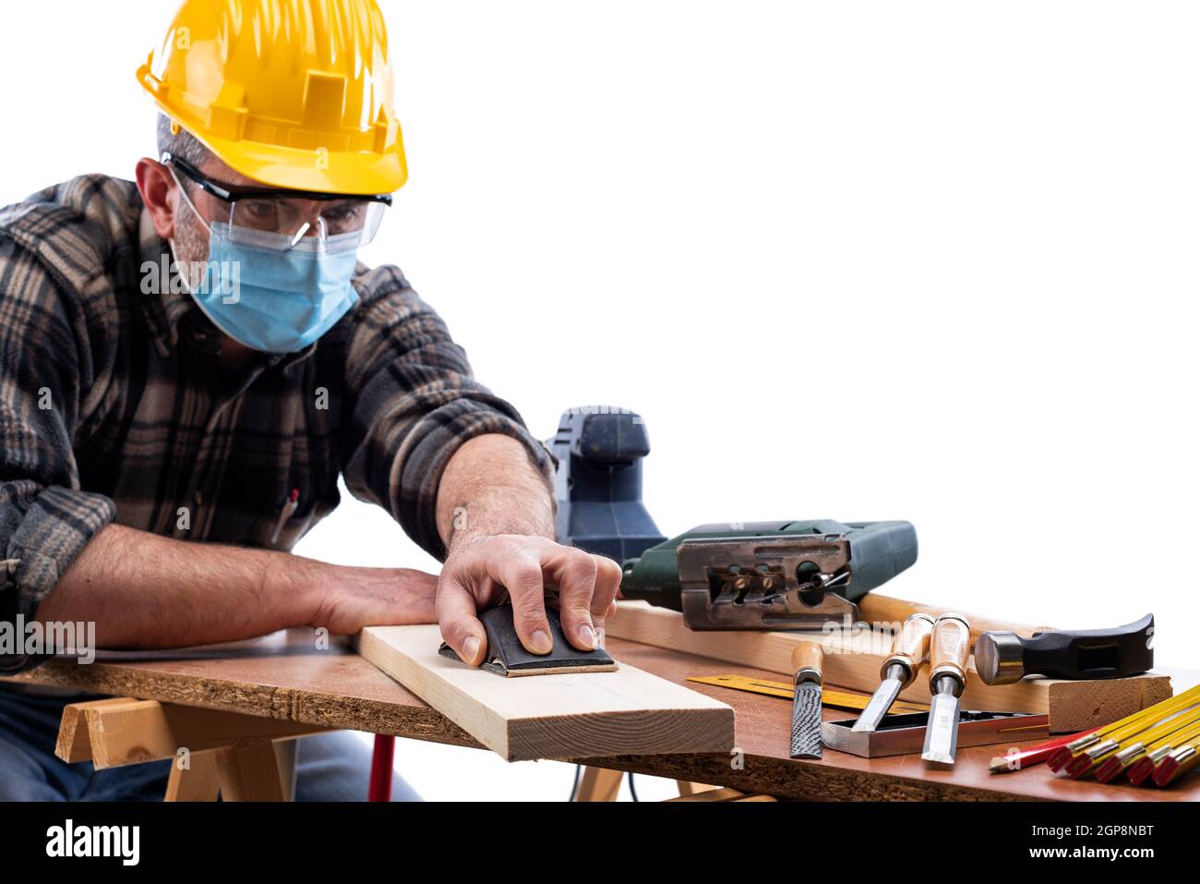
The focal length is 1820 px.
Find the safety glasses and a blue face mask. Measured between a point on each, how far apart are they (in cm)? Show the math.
Safety glasses: pixel (292, 211), depth ≈ 147.2 cm
Blue face mask: pixel (275, 284), depth ≈ 150.2 cm
Difference in the image plane ≈ 6.1 cm
Depth difference = 150.2 − 147.2 = 3.0 cm
Total distance = √(difference in the image plane² + depth difference²) = √(6.1² + 3.0²) = 6.8 cm
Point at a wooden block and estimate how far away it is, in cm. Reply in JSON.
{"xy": [869, 659], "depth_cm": 121.8}
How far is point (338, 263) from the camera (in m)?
1.52
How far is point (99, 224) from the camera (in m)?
1.52
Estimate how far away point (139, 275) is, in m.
1.53
